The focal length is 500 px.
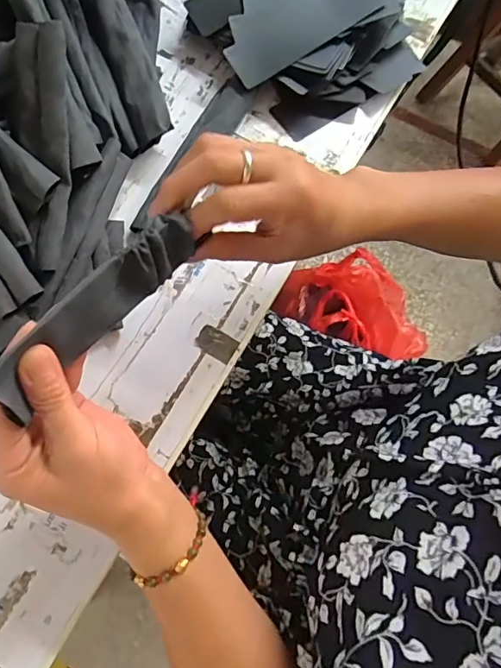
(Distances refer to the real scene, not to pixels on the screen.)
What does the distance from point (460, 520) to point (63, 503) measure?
0.20 m

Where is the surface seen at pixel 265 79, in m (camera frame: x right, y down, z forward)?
(0.011, -0.235, 0.448)

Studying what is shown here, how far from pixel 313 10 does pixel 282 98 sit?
0.279 ft

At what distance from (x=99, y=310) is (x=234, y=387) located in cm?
31.7

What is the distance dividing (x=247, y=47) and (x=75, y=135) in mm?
193

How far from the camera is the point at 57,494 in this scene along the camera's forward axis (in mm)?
261

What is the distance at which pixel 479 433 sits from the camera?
1.022 ft

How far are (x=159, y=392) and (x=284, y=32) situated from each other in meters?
0.35

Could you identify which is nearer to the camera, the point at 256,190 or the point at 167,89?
the point at 256,190

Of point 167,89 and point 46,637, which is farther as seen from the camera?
point 167,89

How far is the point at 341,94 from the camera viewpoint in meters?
0.47

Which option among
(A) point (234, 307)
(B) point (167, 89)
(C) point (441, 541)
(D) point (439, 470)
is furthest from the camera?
(B) point (167, 89)

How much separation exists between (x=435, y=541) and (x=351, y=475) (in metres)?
0.09

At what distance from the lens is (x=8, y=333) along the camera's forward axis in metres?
0.34

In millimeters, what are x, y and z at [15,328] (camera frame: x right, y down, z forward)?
(-171, -4, 337)

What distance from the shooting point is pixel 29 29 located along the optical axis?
1.037 ft

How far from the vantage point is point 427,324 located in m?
1.29

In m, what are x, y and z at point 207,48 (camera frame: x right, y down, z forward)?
(-0.044, -0.285, 0.472)

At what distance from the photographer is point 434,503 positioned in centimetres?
30.0

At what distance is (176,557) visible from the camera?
0.997ft

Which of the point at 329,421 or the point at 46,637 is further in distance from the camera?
the point at 329,421

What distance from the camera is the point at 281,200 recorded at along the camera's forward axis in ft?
0.93

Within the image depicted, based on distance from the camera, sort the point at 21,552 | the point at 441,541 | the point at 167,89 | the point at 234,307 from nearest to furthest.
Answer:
the point at 441,541
the point at 21,552
the point at 234,307
the point at 167,89
